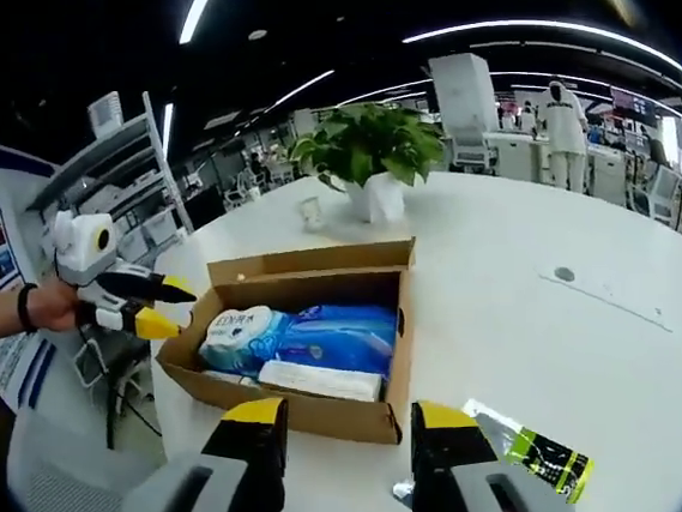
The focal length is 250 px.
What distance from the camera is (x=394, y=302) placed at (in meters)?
0.28

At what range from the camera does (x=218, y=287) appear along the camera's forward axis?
35.4 centimetres

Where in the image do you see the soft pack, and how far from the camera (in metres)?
(306, 333), 0.252 metres

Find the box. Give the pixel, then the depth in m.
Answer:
(312, 414), 0.170 m

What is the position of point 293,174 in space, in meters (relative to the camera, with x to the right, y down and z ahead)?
(-1.014, -1.746, 5.136)

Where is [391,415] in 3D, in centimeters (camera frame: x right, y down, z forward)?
(3.4, 10.7, 14.5)

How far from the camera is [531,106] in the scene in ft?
11.91

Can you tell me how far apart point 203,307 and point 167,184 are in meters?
1.86

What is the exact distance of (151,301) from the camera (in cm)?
24.4

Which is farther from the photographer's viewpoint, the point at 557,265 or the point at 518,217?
the point at 518,217

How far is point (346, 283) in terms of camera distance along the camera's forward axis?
287 millimetres

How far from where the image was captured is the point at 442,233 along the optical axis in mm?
512

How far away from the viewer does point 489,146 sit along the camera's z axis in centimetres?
249.0

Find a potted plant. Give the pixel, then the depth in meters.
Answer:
(372, 144), 0.524 meters

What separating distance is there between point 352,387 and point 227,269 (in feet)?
1.02

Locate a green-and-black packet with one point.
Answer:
(545, 459)

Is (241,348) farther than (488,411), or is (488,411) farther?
(241,348)

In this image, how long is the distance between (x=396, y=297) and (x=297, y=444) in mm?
191

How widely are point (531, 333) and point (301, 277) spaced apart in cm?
29.4

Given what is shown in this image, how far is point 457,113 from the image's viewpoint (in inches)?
168.02

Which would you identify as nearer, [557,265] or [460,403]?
[460,403]
